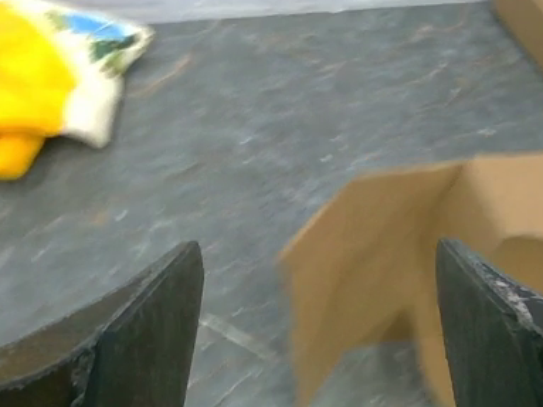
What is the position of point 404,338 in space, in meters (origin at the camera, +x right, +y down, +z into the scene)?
(0.101, 0.102, 0.415)

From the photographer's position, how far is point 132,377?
0.323 feet

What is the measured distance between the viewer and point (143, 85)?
58.1cm

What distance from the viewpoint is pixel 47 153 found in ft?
1.75

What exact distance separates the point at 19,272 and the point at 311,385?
0.826ft

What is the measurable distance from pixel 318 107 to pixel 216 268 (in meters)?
0.20

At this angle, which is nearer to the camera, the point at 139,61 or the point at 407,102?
the point at 407,102

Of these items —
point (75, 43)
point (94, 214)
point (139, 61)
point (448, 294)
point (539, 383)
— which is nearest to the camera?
point (539, 383)

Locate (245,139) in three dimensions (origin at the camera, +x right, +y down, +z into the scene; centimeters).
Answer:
(-2.4, -6.2, 53.5)

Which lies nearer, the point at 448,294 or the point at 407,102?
the point at 448,294

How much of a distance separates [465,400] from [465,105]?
48.4 cm

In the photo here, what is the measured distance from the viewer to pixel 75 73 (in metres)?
0.53

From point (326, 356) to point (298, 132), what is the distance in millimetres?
231

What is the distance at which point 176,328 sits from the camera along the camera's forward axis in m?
0.13

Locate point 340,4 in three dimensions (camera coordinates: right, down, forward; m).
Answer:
(0.082, -0.234, 0.640)

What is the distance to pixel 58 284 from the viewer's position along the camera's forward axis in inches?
17.96

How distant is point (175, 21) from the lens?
2.099ft

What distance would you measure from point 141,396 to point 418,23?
61.4 cm

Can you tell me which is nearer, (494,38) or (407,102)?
(407,102)

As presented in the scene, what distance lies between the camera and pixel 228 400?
39.8 centimetres

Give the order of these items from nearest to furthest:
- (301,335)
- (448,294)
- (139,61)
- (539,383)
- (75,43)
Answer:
(539,383) → (448,294) → (301,335) → (75,43) → (139,61)

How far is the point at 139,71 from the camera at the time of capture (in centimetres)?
59.4

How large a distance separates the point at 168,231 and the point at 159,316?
372mm
